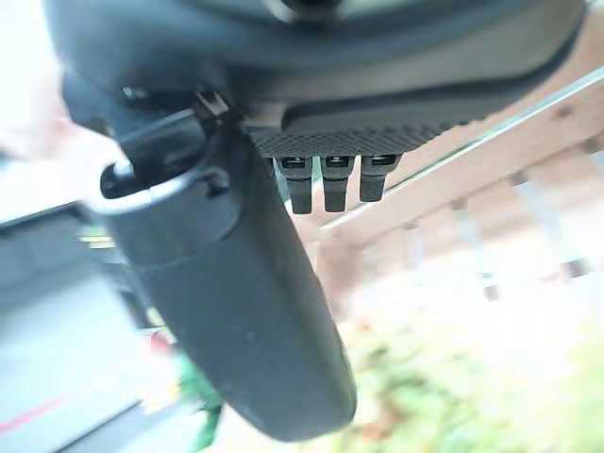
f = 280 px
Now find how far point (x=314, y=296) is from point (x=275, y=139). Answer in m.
0.042m
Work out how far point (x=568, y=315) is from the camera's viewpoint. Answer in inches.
7.3in
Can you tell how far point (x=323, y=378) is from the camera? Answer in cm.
8.5cm
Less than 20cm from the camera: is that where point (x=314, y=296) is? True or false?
True
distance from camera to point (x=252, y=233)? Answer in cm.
6.0cm
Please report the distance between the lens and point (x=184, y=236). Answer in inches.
2.2in
